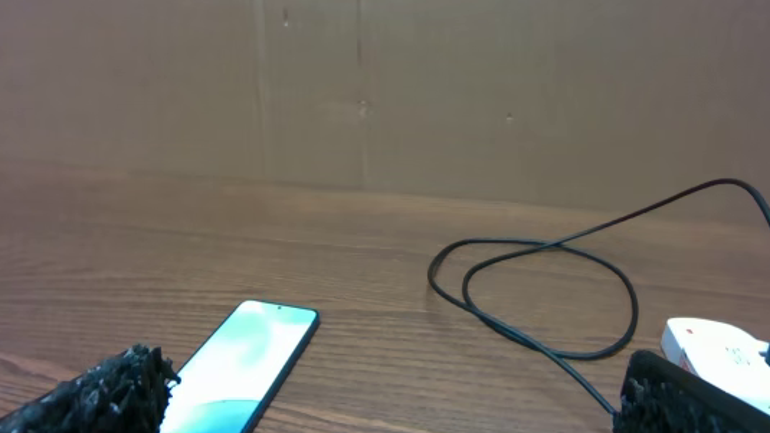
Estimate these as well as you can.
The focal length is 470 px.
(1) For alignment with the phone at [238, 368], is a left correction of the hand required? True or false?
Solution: True
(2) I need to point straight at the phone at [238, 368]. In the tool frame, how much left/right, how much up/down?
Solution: Left: 120 millimeters / down: 184 millimeters
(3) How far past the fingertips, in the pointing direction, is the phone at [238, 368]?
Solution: About 189 millimeters
